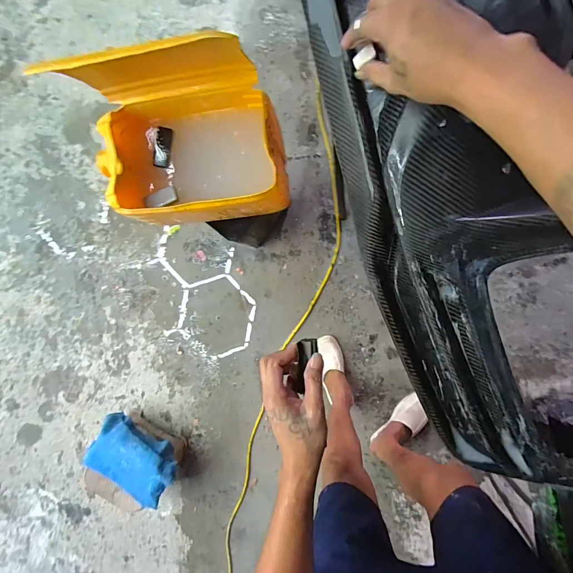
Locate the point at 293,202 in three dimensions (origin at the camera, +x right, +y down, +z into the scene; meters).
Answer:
(0.025, -0.307, 1.184)

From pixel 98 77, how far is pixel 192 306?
31.51 inches

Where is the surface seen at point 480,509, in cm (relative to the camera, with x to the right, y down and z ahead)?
(34.1, 39.1, 56.9)

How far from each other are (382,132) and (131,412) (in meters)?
1.369

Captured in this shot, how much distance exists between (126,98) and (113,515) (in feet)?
5.126

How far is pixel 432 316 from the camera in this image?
0.387m

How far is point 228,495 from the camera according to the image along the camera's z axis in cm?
127.3

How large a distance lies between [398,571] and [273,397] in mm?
379

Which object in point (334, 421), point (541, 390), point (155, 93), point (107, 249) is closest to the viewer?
point (155, 93)

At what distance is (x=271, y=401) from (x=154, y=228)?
3.381 feet

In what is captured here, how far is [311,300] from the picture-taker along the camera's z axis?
1.195 m

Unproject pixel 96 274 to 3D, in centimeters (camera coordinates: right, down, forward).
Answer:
(-76.9, -4.8, 131.4)

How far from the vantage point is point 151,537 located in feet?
4.387

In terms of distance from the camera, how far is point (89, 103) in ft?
4.368

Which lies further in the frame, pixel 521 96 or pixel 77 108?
pixel 77 108

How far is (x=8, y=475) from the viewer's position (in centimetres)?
143.8

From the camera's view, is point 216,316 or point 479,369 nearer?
point 479,369

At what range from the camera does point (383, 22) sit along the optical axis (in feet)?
0.871

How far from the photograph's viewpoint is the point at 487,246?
0.349m

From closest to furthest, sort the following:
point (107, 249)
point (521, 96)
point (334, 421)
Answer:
point (521, 96)
point (334, 421)
point (107, 249)

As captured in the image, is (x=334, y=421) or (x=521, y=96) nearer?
(x=521, y=96)

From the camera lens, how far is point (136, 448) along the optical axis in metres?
1.130

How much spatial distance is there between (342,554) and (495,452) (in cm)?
29.3
